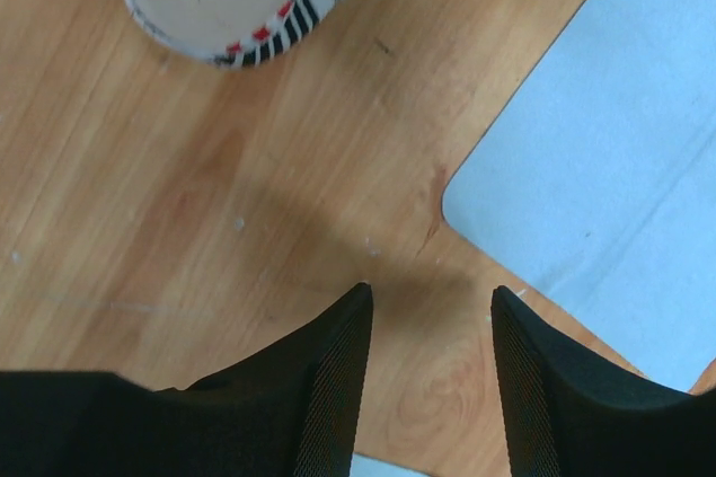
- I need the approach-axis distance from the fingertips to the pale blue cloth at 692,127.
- 5.5 cm
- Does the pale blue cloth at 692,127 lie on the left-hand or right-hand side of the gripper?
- Right
